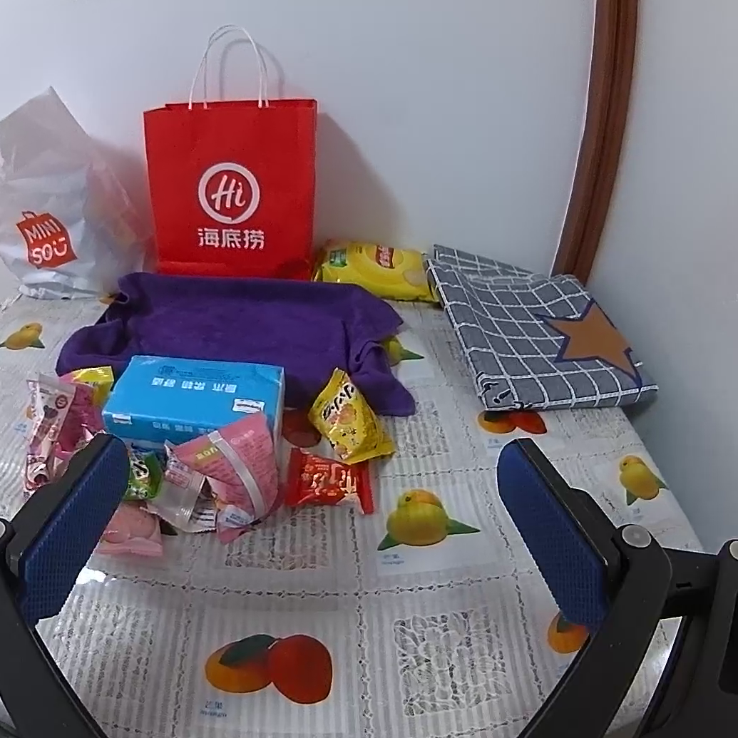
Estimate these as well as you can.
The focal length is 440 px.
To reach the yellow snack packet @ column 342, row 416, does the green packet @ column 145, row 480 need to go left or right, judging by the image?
right
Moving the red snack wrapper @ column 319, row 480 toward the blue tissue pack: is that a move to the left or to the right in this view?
left
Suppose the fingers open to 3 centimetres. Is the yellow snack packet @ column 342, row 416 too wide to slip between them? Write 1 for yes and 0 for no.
1
